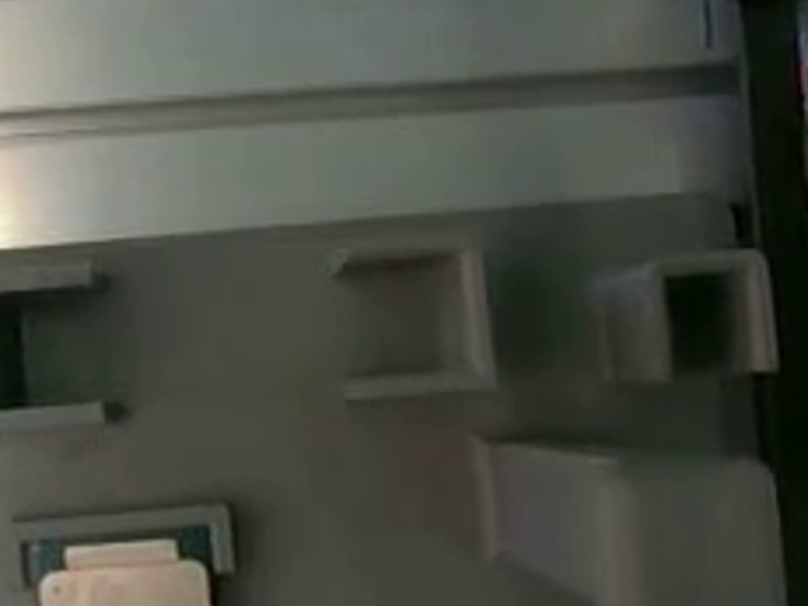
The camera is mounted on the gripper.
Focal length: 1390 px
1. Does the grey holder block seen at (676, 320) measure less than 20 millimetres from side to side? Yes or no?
No.
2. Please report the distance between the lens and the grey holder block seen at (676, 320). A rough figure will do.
Roughly 359 millimetres.
